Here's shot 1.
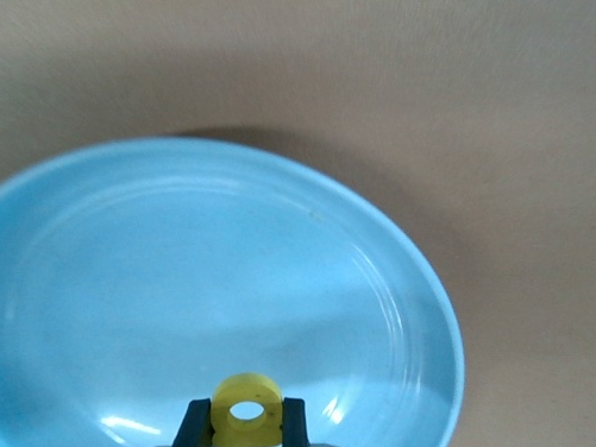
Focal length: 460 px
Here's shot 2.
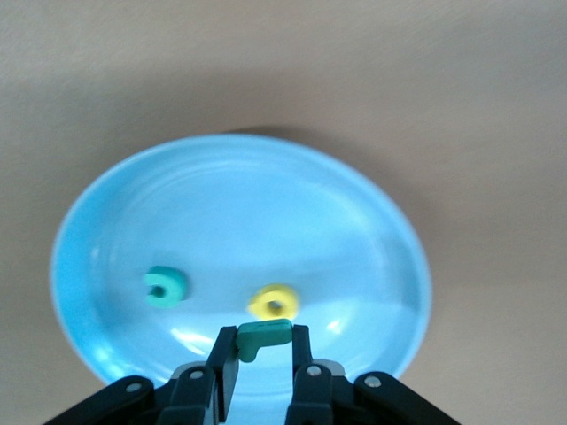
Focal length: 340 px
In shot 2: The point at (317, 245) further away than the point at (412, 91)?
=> yes
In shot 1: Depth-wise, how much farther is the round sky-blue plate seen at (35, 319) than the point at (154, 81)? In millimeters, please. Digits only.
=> 29
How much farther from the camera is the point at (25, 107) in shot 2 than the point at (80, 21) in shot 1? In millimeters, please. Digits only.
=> 25
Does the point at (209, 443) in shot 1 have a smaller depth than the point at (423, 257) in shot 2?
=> yes
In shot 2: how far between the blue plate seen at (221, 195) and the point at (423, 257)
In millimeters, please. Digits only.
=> 117
